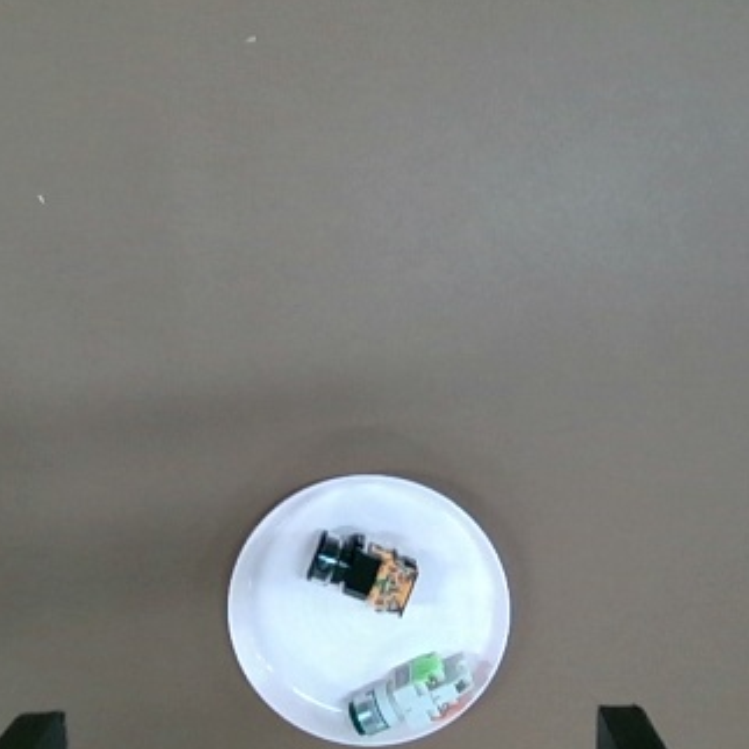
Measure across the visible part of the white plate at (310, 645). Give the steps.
True size ≈ 18.4 cm
Edge pixels: (229, 610), (508, 610)
Size in the image = 508 − 229 = 279 px
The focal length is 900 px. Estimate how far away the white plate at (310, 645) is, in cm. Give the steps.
Distance from the camera = focal length × true size ÷ size in the image = 900 × 18.4 ÷ 279 = 59.4 cm
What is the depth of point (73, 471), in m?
0.593
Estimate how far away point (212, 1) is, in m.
0.555
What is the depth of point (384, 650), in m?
0.606
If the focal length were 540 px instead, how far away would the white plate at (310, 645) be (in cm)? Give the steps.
Distance from the camera = focal length × true size ÷ size in the image = 540 × 18.4 ÷ 279 = 35.6 cm
